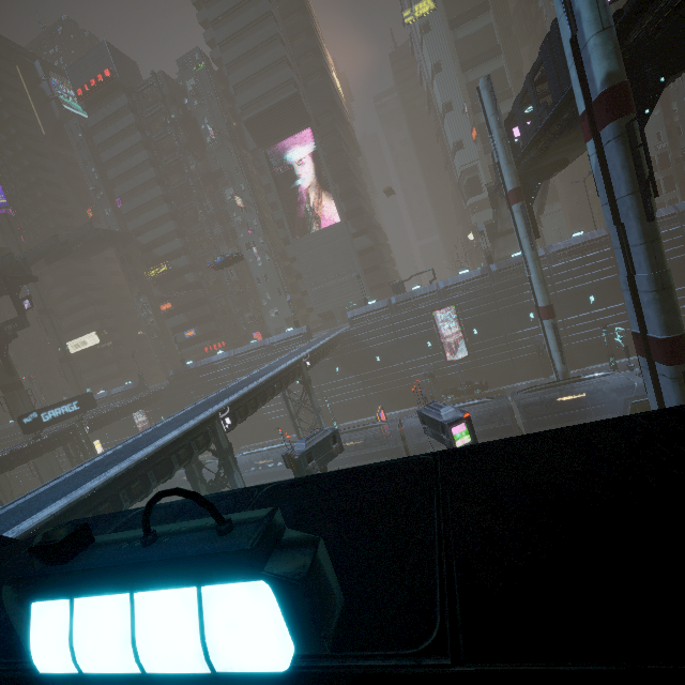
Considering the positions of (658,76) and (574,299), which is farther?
(574,299)

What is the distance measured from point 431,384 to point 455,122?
138ft

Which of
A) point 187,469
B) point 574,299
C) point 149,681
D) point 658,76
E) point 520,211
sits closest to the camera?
point 149,681

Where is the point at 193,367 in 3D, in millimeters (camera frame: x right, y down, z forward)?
(-22342, 3764, 51250)

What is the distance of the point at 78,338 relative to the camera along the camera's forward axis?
69.1m

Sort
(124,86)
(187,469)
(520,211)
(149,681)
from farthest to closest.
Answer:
1. (124,86)
2. (520,211)
3. (187,469)
4. (149,681)

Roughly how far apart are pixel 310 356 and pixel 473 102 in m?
46.0

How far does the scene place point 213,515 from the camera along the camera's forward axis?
3.66 ft

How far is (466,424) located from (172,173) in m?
65.6

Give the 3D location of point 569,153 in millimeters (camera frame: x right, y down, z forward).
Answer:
(16228, -13479, 24438)

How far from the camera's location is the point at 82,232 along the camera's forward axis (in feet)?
175

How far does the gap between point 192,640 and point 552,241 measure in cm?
6438

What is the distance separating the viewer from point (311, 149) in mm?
67875

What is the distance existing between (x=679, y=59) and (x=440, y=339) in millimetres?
30627

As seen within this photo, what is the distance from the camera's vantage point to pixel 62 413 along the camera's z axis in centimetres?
3694

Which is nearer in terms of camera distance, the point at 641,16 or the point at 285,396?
the point at 641,16

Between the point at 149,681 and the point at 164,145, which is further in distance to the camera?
the point at 164,145

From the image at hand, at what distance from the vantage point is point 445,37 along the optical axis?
52.1 meters

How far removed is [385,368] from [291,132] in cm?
3836

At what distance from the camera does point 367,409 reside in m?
45.4

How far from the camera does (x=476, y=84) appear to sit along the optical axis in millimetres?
50031

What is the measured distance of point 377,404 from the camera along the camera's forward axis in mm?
44969

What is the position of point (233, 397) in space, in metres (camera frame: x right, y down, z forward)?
(-6.26, 3.18, 19.73)
